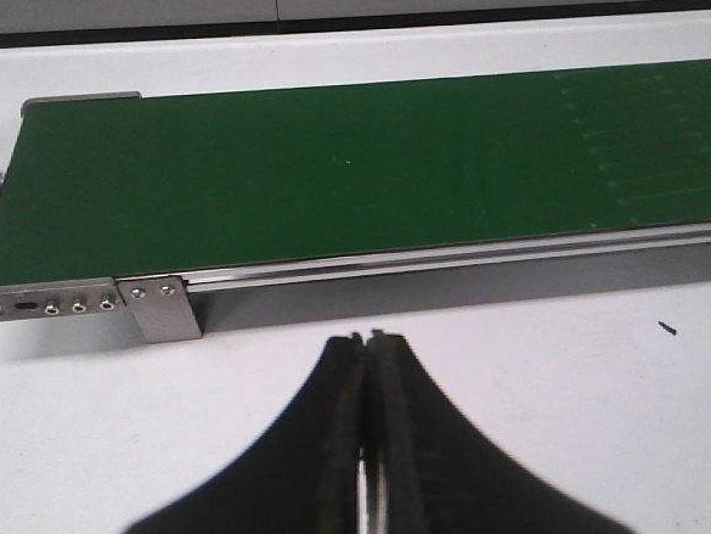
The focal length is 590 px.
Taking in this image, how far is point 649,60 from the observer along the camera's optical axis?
1.816 ft

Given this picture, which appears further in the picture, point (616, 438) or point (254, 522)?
point (616, 438)

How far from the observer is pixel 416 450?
7.8 cm

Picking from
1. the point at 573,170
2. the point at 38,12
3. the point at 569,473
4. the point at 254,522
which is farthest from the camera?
the point at 38,12

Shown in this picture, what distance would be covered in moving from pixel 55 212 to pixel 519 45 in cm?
43.4

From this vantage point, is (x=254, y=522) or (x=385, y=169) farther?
(x=385, y=169)

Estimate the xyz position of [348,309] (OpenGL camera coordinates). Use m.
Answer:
(-0.005, -0.028, -0.397)

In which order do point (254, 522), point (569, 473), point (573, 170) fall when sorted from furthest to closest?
point (573, 170) → point (569, 473) → point (254, 522)

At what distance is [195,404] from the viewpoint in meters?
0.359

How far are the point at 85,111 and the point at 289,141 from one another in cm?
14.1

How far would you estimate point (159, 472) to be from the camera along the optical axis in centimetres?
33.7

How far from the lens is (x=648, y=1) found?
59.6cm

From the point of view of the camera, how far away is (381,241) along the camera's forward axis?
0.339m

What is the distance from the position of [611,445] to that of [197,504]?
0.335 meters

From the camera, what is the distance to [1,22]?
1.770 feet

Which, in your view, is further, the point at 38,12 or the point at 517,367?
the point at 38,12

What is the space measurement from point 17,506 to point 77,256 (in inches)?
5.30

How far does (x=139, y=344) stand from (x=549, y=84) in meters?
0.329

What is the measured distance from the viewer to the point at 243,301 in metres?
0.399

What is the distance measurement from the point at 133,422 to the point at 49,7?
15.62 inches

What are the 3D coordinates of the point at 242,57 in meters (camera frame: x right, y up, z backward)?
(-0.105, 0.194, -0.547)

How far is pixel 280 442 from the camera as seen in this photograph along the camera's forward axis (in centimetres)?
8.0

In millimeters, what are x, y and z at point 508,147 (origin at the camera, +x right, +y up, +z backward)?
(100, 77, -383)
